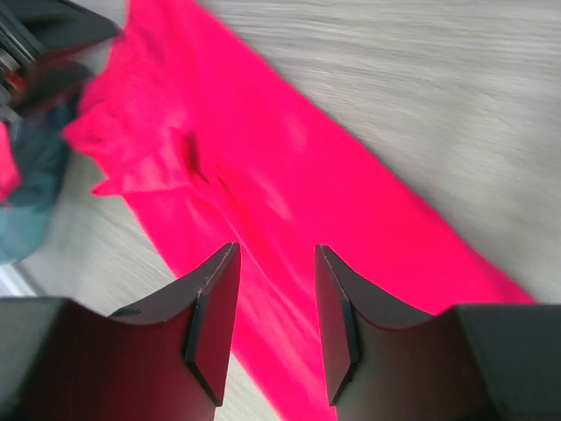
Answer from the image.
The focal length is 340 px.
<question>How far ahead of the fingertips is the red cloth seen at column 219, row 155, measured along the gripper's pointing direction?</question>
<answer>5.7 inches</answer>
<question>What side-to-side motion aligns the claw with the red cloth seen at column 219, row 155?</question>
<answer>Left 2.0 inches</answer>
